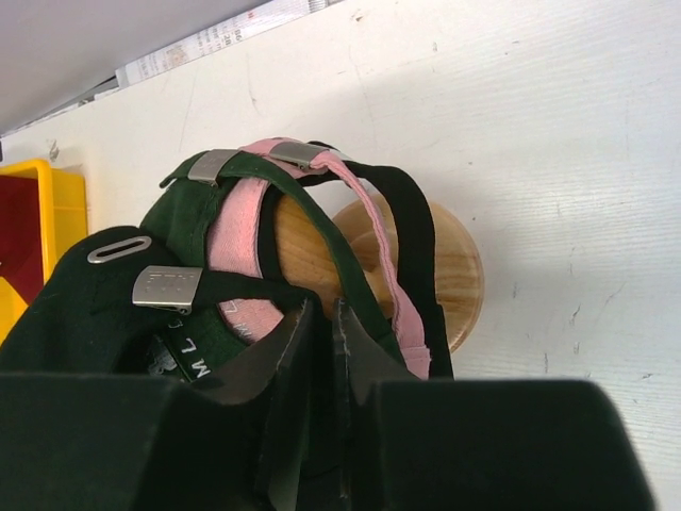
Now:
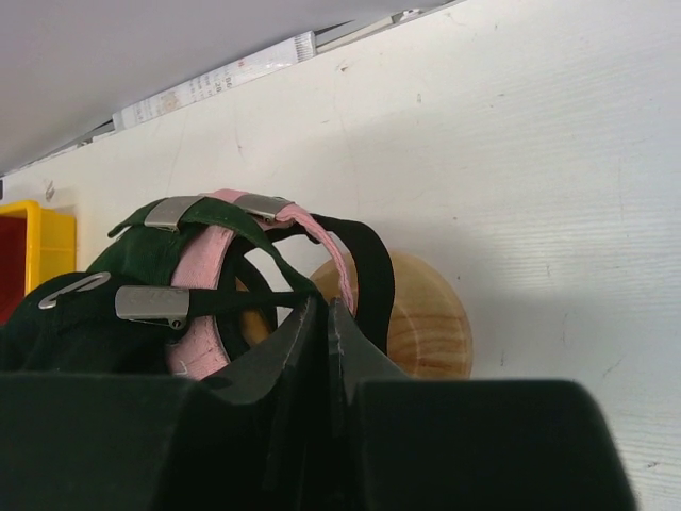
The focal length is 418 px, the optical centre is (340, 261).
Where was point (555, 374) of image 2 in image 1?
[563, 302]
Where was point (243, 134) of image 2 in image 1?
[256, 87]
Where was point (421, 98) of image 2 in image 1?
[437, 47]
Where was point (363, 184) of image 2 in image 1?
[380, 133]
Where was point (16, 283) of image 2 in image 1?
[30, 243]
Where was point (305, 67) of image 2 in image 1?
[319, 18]
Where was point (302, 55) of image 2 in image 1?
[314, 6]
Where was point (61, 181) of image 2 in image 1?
[64, 140]
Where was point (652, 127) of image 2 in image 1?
[659, 70]
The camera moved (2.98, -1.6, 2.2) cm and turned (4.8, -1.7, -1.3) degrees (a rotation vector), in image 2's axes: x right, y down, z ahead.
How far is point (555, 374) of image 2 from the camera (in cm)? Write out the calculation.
Same point in image 1: (563, 302)
Lens distortion: small
Without the rotation = (563, 302) rotated by (-4.8, 1.7, 1.3) degrees = (581, 344)
Disparity in y = 344 - 374 = -30 px
Pixels from centre = 344 - 261 = 83 px
Depth = (focal length · move down - pixels from centre · move ahead) / disparity = (418 · (-1.6) - 83 · 2.2) / (-30) = (-668.8 - 182.6) / (-30) = -851.4 / (-30) = 28.4 cm
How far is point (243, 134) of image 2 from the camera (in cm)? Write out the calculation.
Same point in image 1: (256, 87)
Lens distortion: small
Without the rotation = (256, 87) rotated by (-4.8, 1.7, 1.3) degrees = (275, 126)
Disparity in x = 275 - 243 = 32 px
Pixels from centre = 275 - 340 = -65 px
Depth = (focal length · move right - pixels from centre · move ahead) / disparity = (418 · 2.98 - (-65) · 2.2) / 32 = (1245.64 - (-143)) / 32 = 1388.64 / 32 = 43.4 cm
